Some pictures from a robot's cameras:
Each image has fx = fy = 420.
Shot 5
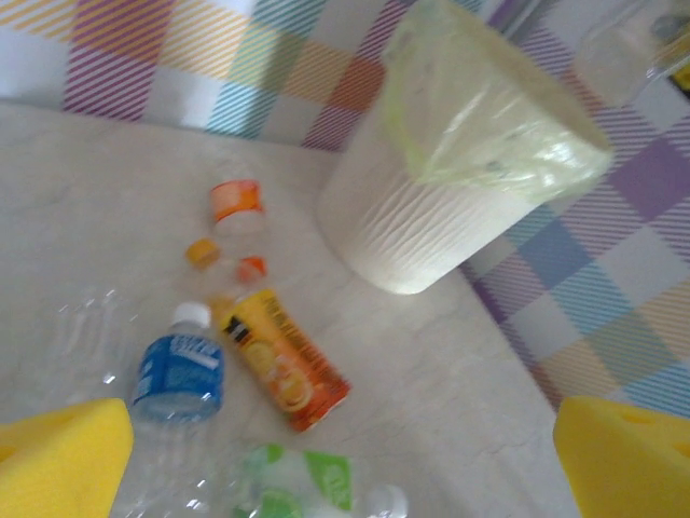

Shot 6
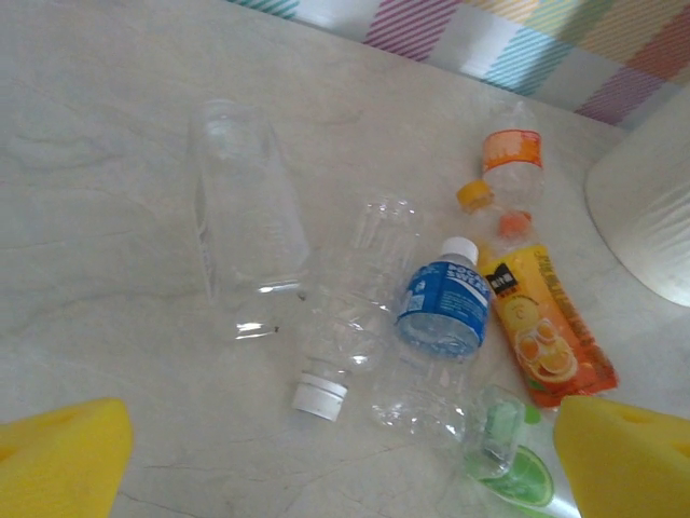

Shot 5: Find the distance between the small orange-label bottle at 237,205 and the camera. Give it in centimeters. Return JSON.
{"result_cm": 46.1}

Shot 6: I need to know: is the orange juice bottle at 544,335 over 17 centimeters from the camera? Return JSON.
{"result": true}

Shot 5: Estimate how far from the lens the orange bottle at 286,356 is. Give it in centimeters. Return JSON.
{"result_cm": 36.8}

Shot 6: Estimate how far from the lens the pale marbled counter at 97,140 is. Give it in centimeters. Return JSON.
{"result_cm": 32.1}

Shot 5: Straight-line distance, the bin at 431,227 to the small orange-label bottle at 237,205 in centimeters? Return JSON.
{"result_cm": 22.2}

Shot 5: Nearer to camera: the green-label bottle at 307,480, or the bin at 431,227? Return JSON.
{"result": "green-label bottle"}

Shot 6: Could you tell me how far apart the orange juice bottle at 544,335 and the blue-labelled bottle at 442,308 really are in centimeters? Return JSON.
{"result_cm": 9.9}

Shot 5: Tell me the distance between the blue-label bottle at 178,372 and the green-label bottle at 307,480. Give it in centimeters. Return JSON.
{"result_cm": 12.2}

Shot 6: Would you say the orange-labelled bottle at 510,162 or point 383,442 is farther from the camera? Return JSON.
{"result": "orange-labelled bottle at 510,162"}

